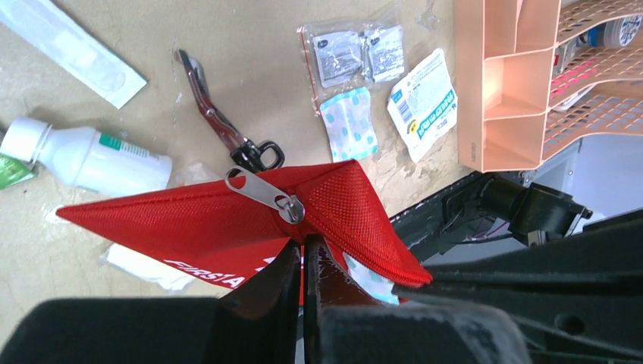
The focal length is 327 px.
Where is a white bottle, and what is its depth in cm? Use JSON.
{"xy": [84, 156], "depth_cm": 22.4}
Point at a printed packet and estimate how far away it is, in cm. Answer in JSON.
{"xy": [425, 102], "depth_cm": 40.0}
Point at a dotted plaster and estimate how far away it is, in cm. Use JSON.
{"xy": [349, 123], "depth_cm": 37.1}
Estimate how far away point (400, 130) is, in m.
0.397
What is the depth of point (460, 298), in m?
0.160
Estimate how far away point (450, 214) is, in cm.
52.8
